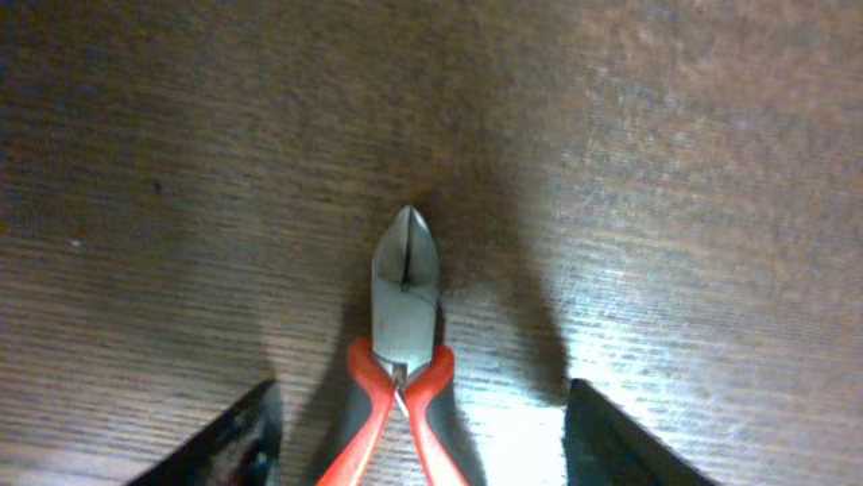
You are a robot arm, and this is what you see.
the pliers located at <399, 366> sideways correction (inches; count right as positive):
-0.2
